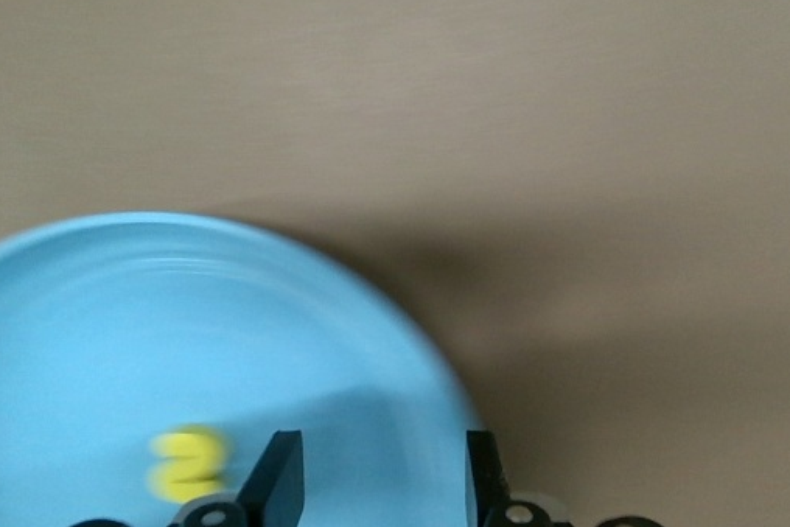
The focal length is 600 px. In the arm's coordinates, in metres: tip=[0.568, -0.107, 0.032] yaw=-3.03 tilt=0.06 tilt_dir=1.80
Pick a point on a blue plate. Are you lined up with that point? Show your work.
Blue plate: at (104, 321)
Spot straight below the gripper: (387, 410)
Offset right in the picture ≈ -0.090 m
Offset up in the picture ≈ 0.031 m
Picture right, in the arm's axes = (cos(yaw), sin(yaw)) = (cos(-3.03), sin(-3.03)) = (-0.994, -0.111)
Picture up, in the arm's axes = (-sin(yaw), cos(yaw)) = (0.111, -0.994)
Move = offset right × picture right + offset up × picture up = -0.090 × (-0.994, -0.111) + 0.031 × (0.111, -0.994) = (0.093, -0.021) m
Goal = tip + move = (0.568, -0.107) + (0.093, -0.021) = (0.661, -0.128) m
Distance to move = √(0.093² + (-0.021)²) = 0.095 m
Lined up (within 0.02 m)? 0.095 ≥ 0.02, so no
